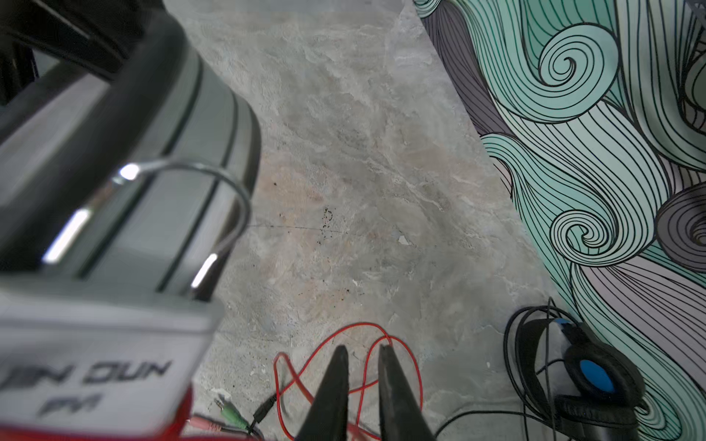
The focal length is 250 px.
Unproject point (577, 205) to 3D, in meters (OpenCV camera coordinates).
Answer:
(0.424, -0.021, 0.494)

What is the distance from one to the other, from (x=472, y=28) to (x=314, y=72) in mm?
381

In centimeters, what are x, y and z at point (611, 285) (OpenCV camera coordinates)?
(48.0, 12.5, 48.1)

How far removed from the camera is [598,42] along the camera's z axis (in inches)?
16.03

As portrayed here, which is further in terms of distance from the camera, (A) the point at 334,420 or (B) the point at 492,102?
(B) the point at 492,102

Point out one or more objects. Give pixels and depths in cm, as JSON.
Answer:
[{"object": "black headphones", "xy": [591, 372], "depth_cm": 44.6}]

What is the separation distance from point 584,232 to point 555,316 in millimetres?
166

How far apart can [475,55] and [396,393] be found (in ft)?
2.267

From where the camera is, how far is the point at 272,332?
1.077 feet

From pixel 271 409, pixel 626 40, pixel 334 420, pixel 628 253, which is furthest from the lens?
pixel 628 253

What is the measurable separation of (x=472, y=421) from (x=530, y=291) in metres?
0.262

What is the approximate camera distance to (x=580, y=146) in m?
0.465

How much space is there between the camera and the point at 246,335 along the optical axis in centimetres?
31.7

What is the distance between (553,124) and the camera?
0.490 metres

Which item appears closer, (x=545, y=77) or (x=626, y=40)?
(x=626, y=40)

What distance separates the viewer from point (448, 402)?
0.387 meters

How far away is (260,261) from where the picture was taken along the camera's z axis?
0.347 m

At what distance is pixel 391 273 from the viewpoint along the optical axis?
1.357 ft
